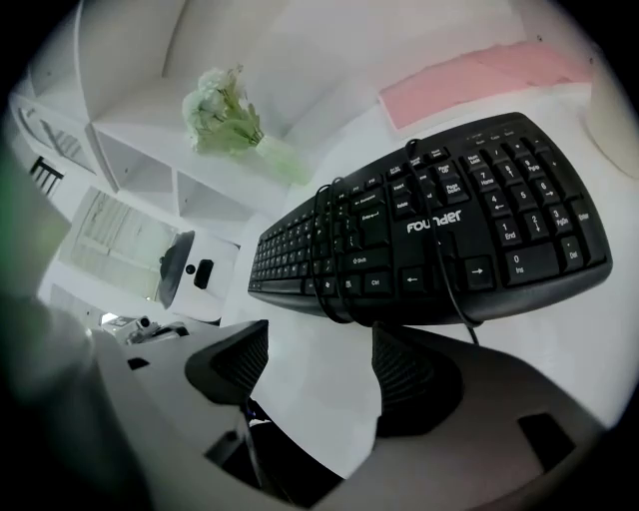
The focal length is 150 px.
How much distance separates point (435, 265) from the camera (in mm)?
77

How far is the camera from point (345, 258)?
0.430 ft

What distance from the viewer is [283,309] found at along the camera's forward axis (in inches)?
8.43

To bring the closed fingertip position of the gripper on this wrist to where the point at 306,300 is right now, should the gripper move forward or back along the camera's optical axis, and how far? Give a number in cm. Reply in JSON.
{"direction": "forward", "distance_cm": 4.9}

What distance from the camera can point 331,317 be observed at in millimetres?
127

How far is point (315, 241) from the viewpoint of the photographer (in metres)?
0.17

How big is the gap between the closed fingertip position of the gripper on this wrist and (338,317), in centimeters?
3.1

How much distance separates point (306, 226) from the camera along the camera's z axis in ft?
0.64

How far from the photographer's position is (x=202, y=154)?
22.6 cm

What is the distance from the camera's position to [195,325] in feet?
3.45

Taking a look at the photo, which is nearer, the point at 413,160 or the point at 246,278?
the point at 413,160

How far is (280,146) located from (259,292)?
0.860 ft

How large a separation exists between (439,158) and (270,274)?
24.7cm

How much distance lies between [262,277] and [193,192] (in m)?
0.45

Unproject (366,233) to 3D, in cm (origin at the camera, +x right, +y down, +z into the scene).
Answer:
(3.8, -1.6, 12.2)

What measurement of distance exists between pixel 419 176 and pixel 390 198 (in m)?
0.03

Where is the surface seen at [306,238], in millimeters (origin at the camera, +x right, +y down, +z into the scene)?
(-19, -17, 187)

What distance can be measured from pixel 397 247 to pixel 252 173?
346 mm

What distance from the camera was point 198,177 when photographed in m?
0.23

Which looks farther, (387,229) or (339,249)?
(339,249)

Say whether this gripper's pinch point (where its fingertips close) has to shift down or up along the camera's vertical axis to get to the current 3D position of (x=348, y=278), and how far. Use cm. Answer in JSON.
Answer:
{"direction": "up", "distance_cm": 3.1}

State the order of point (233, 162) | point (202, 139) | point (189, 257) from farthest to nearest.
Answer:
point (189, 257), point (233, 162), point (202, 139)

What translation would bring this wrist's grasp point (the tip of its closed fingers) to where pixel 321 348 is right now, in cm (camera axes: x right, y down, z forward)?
(0.8, 4.9, 3.8)

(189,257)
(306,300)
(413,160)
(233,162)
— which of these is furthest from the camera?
(189,257)

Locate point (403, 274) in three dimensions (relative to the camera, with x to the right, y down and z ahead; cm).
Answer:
(5.3, 1.5, 9.0)

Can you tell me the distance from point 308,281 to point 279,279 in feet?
0.22

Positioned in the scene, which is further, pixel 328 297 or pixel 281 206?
pixel 281 206
